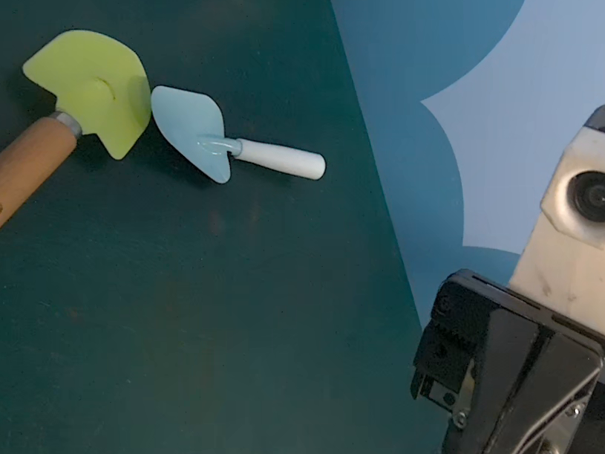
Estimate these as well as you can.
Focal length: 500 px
Query: Relative to the yellow-green toy shovel at pixel (x=89, y=93), how far back does the spot at (x=352, y=216) sit, in mm? A rough figure will do. Reply in plain English.
Result: 256 millimetres more distance.
Query: Is it more than 300 millimetres from the camera to the small light-blue shovel at pixel (x=197, y=129)? Reply YES or NO.
Result: YES.
Query: Tell me: the spot at (x=180, y=44) or the spot at (x=140, y=417), which is nearer the camera? Reply in plain English.
Result: The spot at (x=140, y=417) is closer to the camera.
Query: What's the camera's distance to the spot at (x=115, y=24), in mm? A rough figure will do. Reply in plain English.
Result: I'd say 412 millimetres.
Query: Which is further off, the spot at (x=148, y=88) or the spot at (x=13, y=73)? Reply in plain English.
Result: It's the spot at (x=148, y=88).
Query: What's the camera depth reading for the spot at (x=198, y=82), in mm? A rough figure will do. Reply in plain English.
Result: That's 464 millimetres.
Query: Calculate the distance from the small light-blue shovel at pixel (x=197, y=129) to the yellow-green toy shovel at pixel (x=89, y=93). (in mm) A rough figure will do. Reply in plain English.
Result: About 88 millimetres apart.
Query: How far is it from the spot at (x=352, y=216) over to the spot at (x=140, y=417), in mm? A rough figure will do. Reply in plain English.
Result: ~337 millimetres
